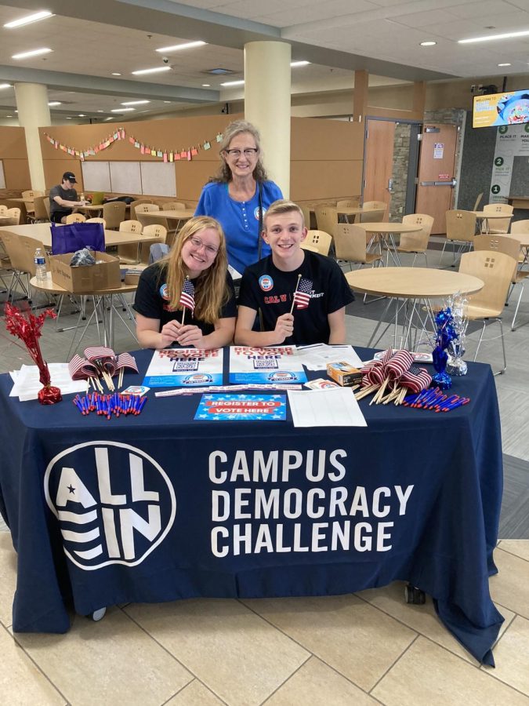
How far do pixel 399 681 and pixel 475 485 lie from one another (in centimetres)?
56

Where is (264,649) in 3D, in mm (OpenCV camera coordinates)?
(0, 849, 1569)

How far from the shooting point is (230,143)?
236 centimetres

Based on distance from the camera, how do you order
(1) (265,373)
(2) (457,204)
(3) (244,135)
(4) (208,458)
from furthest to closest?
(2) (457,204), (3) (244,135), (1) (265,373), (4) (208,458)

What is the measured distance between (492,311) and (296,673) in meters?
2.73

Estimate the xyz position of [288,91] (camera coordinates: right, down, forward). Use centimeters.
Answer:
(30, -334, 698)

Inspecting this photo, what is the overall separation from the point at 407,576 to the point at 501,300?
7.99 ft

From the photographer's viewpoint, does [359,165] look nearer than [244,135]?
No

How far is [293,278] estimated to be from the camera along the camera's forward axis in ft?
7.04

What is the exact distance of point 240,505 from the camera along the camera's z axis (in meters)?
1.51

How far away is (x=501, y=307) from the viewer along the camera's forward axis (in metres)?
3.58

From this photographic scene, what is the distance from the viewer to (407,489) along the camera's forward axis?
1513 mm

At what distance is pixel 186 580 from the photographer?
1.59 meters

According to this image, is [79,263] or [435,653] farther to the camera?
[79,263]

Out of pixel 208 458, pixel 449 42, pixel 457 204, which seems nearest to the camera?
pixel 208 458

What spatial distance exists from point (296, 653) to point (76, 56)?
9.83 m

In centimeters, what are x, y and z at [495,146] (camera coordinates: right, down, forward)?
(428, -382, 1012)

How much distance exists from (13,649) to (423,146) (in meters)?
10.4

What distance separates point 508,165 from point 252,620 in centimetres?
1041

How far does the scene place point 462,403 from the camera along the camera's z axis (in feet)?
4.89

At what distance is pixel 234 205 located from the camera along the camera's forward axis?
8.15ft

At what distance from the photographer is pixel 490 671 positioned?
1.49 meters

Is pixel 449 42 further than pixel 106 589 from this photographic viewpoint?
Yes
